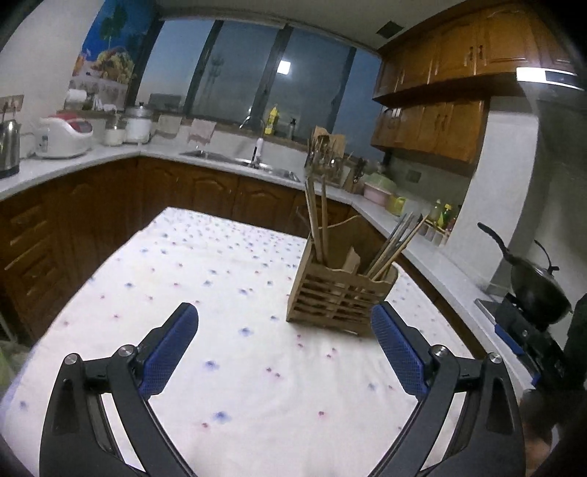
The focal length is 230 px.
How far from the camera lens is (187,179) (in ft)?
4.213

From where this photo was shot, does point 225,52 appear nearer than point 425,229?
No

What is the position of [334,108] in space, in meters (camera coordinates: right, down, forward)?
(0.472, -1.213, 1.788)

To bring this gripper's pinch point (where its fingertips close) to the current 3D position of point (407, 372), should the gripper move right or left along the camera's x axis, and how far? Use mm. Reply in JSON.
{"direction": "right", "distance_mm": 48}

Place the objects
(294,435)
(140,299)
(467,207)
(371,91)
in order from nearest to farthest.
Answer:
1. (294,435)
2. (140,299)
3. (467,207)
4. (371,91)

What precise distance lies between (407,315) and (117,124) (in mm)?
1816

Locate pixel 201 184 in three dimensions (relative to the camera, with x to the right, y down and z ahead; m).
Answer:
(-0.495, -0.351, 1.302)

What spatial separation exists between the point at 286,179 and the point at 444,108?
43.80 inches

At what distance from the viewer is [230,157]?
1.699 meters

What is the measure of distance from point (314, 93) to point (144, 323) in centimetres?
213.0

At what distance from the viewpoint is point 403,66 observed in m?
1.138

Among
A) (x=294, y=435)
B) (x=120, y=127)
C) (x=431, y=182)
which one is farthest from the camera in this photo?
(x=431, y=182)

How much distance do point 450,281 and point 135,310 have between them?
0.850 m

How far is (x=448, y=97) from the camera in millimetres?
847

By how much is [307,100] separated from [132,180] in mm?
1584

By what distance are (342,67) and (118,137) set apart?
1985mm

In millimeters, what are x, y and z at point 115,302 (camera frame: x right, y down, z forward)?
(-247, 91, 259)

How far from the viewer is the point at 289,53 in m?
1.551

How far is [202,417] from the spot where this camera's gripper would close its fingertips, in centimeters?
17.6

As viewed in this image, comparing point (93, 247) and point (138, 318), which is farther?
point (93, 247)

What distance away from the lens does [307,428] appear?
0.627ft

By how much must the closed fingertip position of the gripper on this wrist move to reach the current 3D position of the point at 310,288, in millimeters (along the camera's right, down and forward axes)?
(43, 36, 202)

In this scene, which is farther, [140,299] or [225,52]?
[225,52]

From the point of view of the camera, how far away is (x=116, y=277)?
0.302 m

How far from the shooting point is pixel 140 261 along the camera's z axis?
0.361 meters

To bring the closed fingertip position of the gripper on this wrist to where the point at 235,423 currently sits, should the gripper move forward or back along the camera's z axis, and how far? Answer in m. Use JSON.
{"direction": "forward", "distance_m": 0.047}

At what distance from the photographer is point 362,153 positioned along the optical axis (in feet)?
6.345
